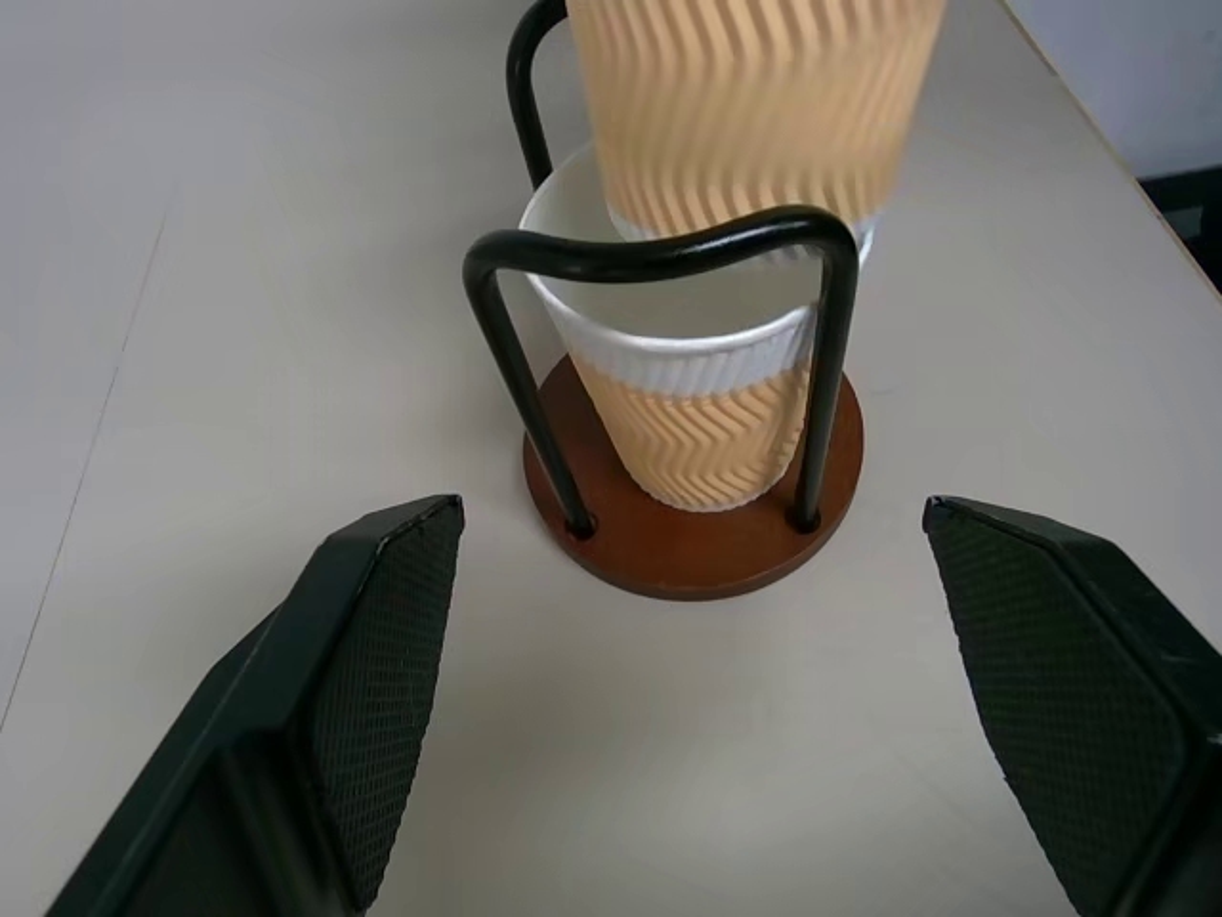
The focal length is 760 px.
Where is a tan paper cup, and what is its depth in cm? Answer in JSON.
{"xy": [732, 106], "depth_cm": 10.9}
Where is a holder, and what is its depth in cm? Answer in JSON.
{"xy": [652, 549], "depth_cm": 20.7}
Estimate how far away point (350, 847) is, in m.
0.067
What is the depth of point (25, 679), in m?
0.234
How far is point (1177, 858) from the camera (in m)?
0.061
